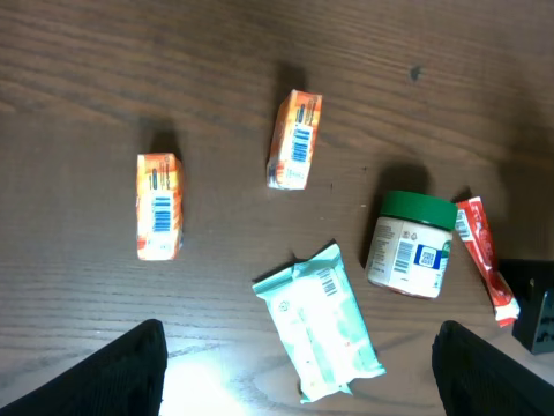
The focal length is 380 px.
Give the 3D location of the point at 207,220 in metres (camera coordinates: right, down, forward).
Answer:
(-0.059, 0.010, 0.324)

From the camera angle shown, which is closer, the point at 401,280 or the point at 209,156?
the point at 401,280

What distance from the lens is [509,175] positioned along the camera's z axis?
0.399m

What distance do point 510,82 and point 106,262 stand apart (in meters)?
0.441

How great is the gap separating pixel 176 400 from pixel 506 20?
0.503m

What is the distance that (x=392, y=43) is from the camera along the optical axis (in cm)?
36.0

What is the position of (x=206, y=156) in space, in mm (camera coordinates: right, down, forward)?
(-60, -44, 322)

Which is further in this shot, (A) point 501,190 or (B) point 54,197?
(A) point 501,190

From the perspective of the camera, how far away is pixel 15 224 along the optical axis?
290mm

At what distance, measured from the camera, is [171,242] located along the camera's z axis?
0.873ft

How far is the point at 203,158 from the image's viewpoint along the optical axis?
321 mm

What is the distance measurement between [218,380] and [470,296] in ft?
0.896

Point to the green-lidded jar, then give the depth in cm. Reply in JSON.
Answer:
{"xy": [412, 242], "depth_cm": 30.1}

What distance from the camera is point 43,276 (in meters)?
0.296

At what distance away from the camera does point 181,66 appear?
12.37 inches

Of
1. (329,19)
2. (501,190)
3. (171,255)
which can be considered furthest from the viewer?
(501,190)

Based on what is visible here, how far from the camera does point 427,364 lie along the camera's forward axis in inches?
15.10

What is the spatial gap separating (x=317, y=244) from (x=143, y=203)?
0.160m
